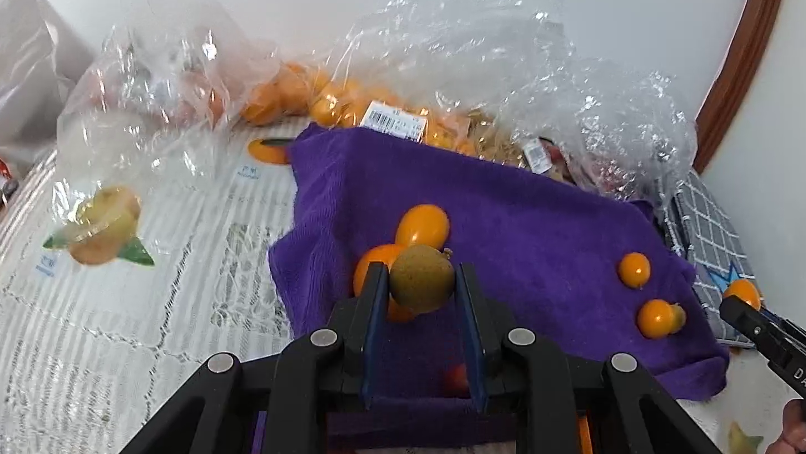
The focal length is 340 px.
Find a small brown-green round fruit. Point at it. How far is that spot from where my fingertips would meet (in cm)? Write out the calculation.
Where the fingertips would meet: pixel (421, 273), depth ~ 13.1 cm
Small brown-green round fruit: pixel (421, 277), depth ~ 11.3 cm
Forward = object depth - fingertip depth = 11.3 - 13.1 = -1.8 cm
Right of the fingertips ~ 0.0 cm
Down from the fingertips ~ -0.3 cm
Straight-line distance = sqrt(forward**2 + right**2 + down**2) = sqrt((-1.8)**2 + 0.0**2 + (-0.3)**2) = 1.8 cm
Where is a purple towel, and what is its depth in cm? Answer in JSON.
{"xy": [544, 244], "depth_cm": 28.3}
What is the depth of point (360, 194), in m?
0.23
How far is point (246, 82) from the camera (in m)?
0.25
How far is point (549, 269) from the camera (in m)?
0.26
